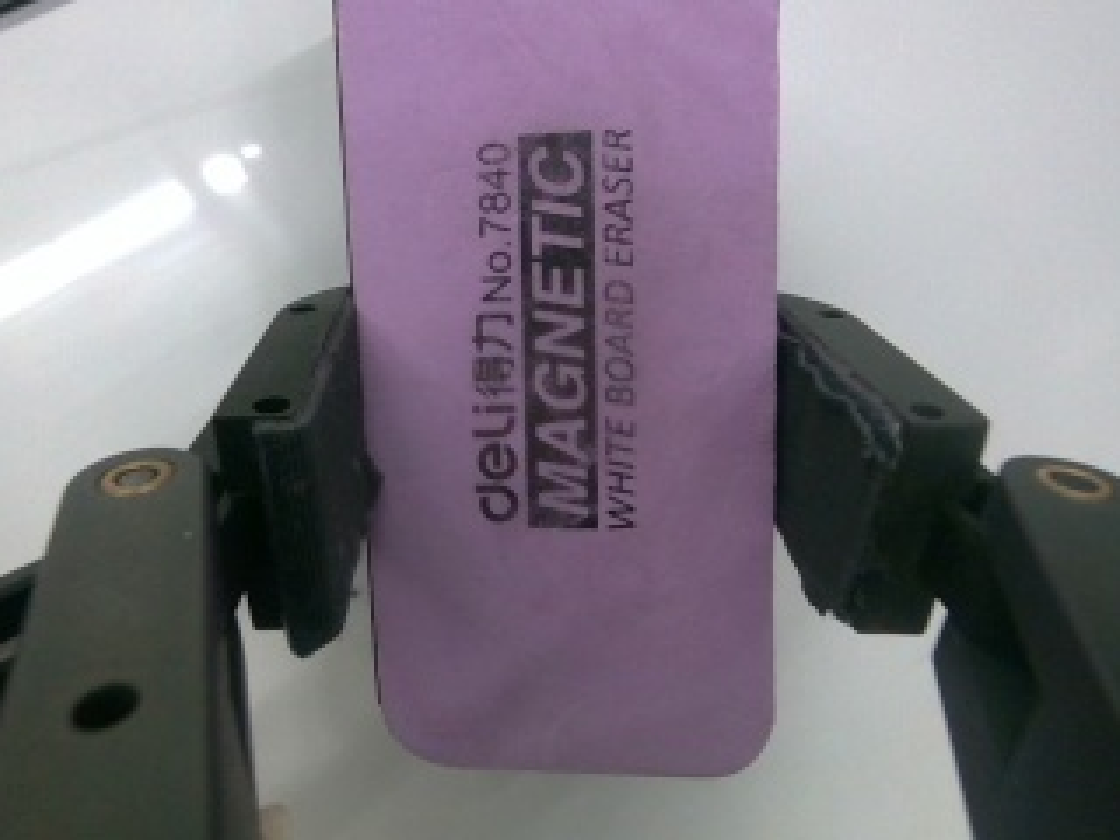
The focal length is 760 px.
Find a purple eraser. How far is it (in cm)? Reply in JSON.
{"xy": [565, 120], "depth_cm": 9.3}
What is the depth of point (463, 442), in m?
0.10
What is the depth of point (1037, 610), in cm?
6.0
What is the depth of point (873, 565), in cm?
8.0
